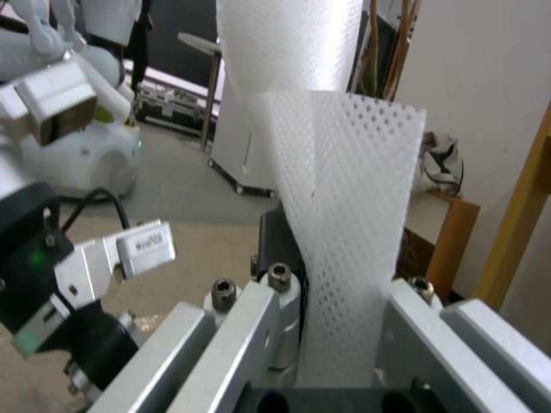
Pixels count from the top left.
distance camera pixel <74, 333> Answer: 17 cm
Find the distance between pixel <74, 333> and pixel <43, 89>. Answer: 13 cm
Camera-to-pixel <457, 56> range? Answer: 170 cm
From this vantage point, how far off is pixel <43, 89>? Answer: 19 cm
